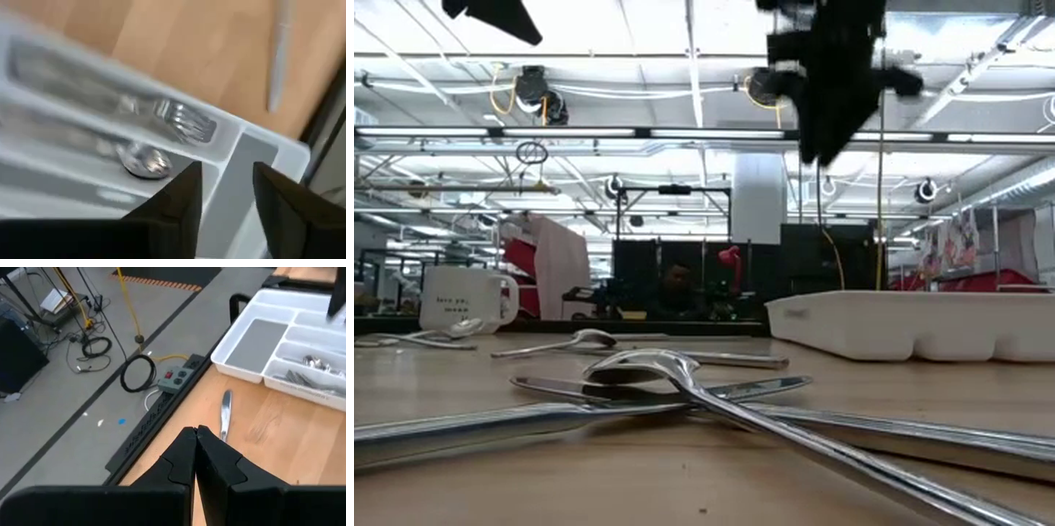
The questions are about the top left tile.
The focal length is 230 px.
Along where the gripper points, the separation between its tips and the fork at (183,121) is 6.4 inches.
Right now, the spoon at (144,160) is 6.7 inches from the gripper tips.
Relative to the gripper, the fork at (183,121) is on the left.
